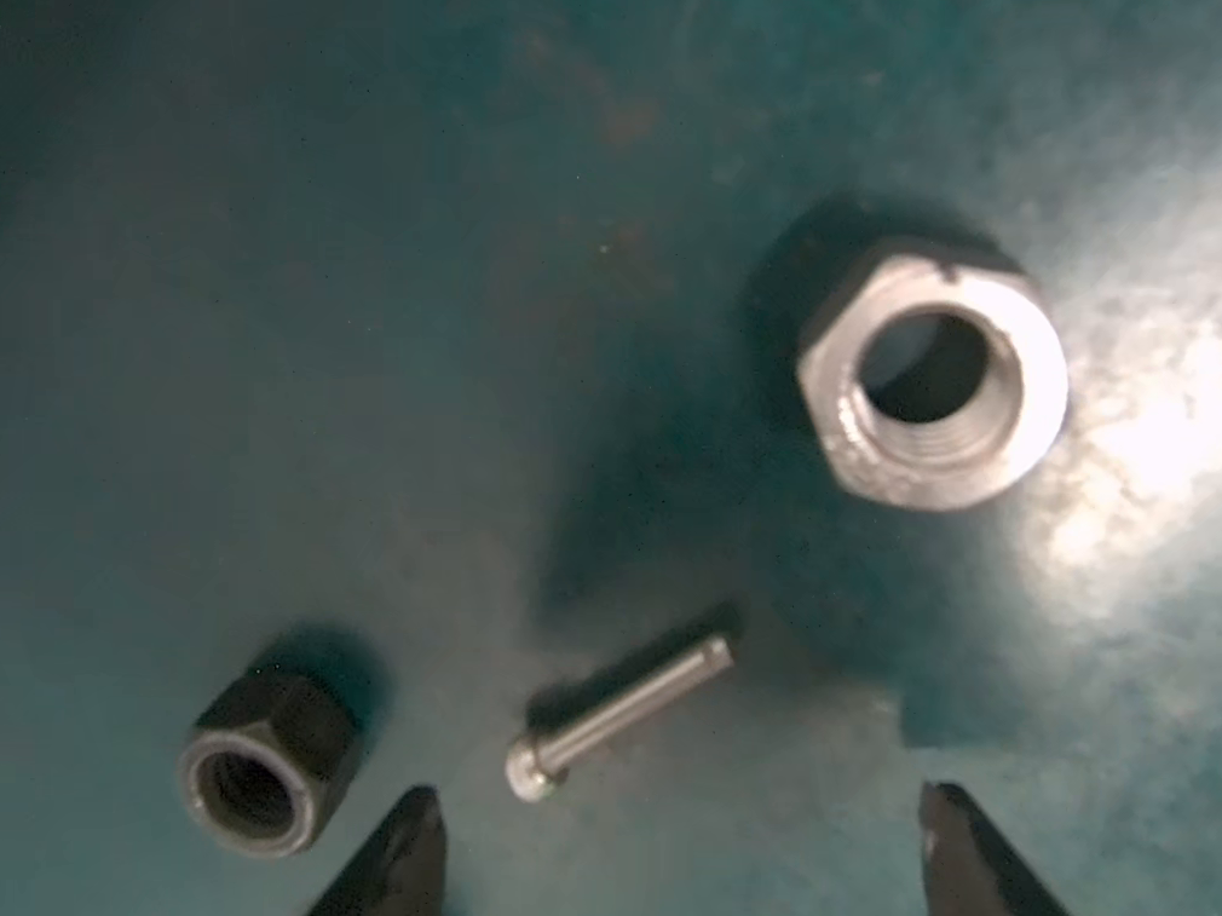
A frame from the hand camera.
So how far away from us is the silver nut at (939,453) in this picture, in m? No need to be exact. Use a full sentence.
In camera coordinates, the silver nut at (939,453) has a depth of 0.09 m.

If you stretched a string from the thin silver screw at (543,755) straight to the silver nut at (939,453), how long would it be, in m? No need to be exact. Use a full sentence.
From the thin silver screw at (543,755) to the silver nut at (939,453) it is 0.07 m.

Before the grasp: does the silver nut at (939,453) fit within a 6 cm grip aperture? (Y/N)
Y.

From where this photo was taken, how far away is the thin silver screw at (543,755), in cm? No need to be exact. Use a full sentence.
The distance between the lens and the thin silver screw at (543,755) is 11 cm.

